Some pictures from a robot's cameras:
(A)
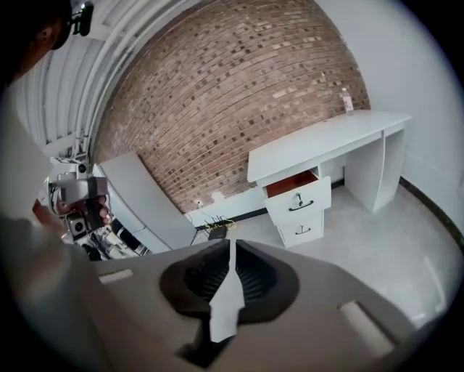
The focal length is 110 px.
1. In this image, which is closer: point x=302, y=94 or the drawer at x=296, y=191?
The closer one is the drawer at x=296, y=191.
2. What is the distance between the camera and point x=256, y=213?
132.1 cm from the camera.
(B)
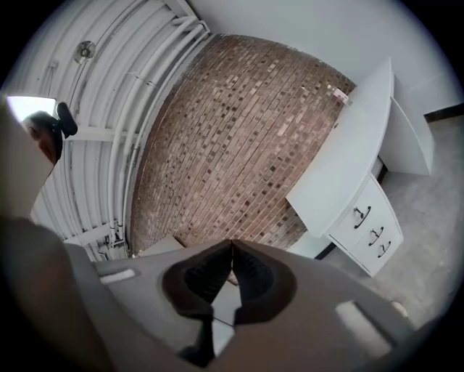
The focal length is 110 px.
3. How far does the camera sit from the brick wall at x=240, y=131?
Around 91.2 cm.
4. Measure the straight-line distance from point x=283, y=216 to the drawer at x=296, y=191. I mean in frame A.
Looks like 14.9 cm.
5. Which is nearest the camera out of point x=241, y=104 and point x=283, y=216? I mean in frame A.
Point x=283, y=216.
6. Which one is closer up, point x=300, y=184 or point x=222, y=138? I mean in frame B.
Point x=300, y=184 is the nearer one.
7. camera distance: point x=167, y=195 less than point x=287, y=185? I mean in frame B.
No.
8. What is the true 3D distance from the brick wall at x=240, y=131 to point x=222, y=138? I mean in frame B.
roughly 17.3 cm
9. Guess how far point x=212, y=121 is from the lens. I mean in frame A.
The depth is 91.6 cm.
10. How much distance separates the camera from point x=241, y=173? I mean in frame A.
The depth is 113.4 cm.
